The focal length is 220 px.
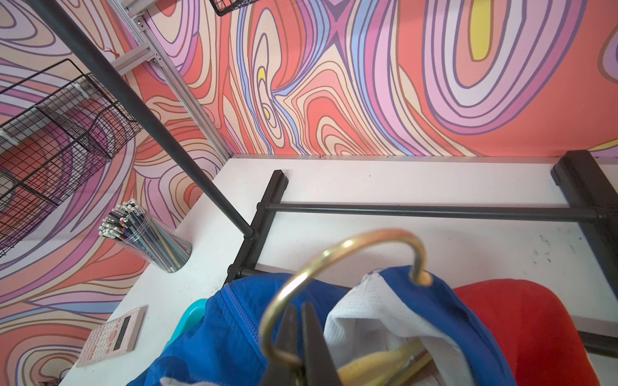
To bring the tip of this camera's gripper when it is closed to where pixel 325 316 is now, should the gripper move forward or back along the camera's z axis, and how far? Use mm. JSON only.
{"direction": "forward", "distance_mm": 162}

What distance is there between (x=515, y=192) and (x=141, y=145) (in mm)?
883

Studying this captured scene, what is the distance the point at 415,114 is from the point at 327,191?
0.252m

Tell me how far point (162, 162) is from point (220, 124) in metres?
0.222

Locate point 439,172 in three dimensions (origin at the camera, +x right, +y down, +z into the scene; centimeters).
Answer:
(30.1, -4.1, 46.2)

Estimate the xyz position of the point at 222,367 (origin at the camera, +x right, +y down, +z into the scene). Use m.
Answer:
(-0.074, 0.161, 0.213)

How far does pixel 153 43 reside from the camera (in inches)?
23.94

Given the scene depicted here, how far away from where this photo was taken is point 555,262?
304 mm

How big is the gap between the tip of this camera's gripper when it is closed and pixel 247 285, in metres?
0.194

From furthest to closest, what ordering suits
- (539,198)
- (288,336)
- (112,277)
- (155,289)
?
(112,277)
(155,289)
(539,198)
(288,336)

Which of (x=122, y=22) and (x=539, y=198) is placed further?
(x=122, y=22)

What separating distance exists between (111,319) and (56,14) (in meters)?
0.600

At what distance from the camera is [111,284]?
59.6 centimetres

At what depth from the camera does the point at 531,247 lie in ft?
1.063

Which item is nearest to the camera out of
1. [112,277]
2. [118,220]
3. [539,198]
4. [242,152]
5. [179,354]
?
[179,354]

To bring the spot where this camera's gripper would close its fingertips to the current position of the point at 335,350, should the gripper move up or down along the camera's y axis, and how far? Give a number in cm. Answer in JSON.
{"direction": "down", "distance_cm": 5.5}

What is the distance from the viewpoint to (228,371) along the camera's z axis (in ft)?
0.698

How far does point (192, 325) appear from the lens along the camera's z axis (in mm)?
349

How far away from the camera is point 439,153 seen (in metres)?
0.505

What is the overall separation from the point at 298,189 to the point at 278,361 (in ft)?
1.718

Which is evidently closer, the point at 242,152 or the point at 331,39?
the point at 331,39

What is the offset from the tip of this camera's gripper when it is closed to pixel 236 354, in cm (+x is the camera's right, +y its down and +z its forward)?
(-6.4, 10.4, 12.7)

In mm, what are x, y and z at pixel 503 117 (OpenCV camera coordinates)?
(384, -131, 404)

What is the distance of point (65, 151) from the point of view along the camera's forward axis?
0.489m

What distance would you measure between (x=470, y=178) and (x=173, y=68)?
2.703 feet

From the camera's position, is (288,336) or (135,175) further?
(135,175)

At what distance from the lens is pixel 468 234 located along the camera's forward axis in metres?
0.366
